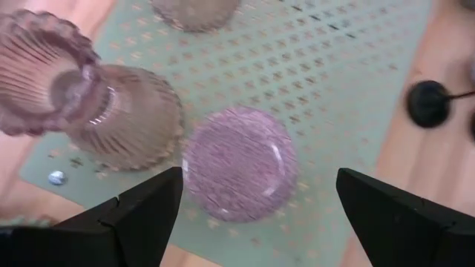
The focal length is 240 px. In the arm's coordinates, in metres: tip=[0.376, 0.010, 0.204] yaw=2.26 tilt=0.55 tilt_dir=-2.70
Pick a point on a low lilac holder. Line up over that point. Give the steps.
Low lilac holder: at (239, 163)
Spot straight below the gripper: (255, 178)
Offset right in the image: about -0.009 m
Offset up in the image: about 0.008 m
Image right, in the arm's axes = (cos(yaw), sin(yaw)) = (cos(2.26), sin(2.26)) = (-0.636, 0.772)
Image up, in the arm's axes = (-sin(yaw), cos(yaw)) = (-0.772, -0.636)
Move = offset right * image right + offset up * image up = -0.009 * (-0.636, 0.772) + 0.008 * (-0.772, -0.636) = (0.000, -0.012) m
Goal = tip + move = (0.376, 0.010) + (0.000, -0.012) = (0.376, -0.002) m
Distance to move = sqrt(0.000^2 + (-0.012)^2) = 0.012 m
Already lined up (within 0.02 m)? 0.012 < 0.02, so yes
